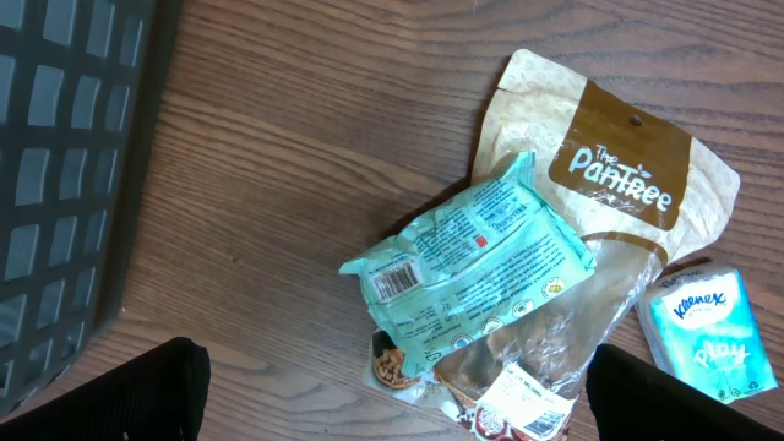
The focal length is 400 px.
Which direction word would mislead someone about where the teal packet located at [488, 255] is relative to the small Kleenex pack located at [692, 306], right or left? Right
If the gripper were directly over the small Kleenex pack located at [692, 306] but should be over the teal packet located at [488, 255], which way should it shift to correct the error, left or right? Left
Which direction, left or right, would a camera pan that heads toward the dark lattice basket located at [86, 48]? Left
